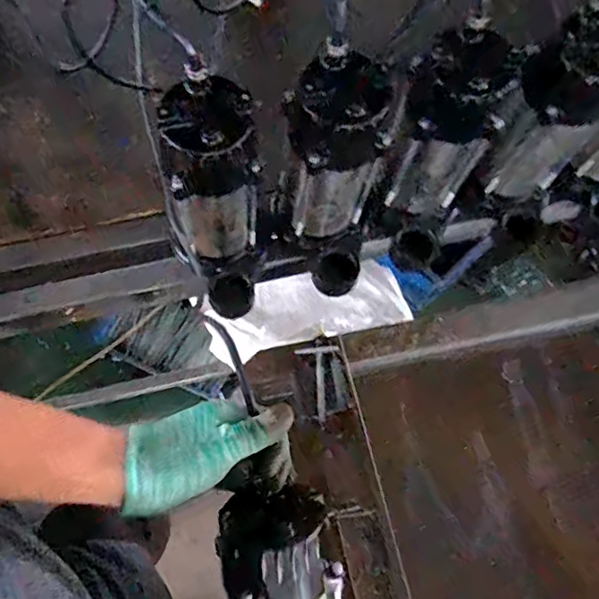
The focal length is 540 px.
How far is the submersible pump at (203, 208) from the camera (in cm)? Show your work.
Endpoints: (201, 72), (228, 317)
Actual size ~ 27.1 cm
Size in the image = sqrt((228 - 201)**2 + (317 - 72)**2) = 246 px
Depth = focal length * actual size / size in the image = 540 * 27.1 / 246 = 59.5 cm
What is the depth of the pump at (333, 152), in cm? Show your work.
Endpoints: (378, 62), (319, 290)
Actual size ~ 25.6 cm
Size in the image = sqrt((378 - 319)**2 + (290 - 62)**2) = 236 px
Depth = focal length * actual size / size in the image = 540 * 25.6 / 236 = 58.6 cm
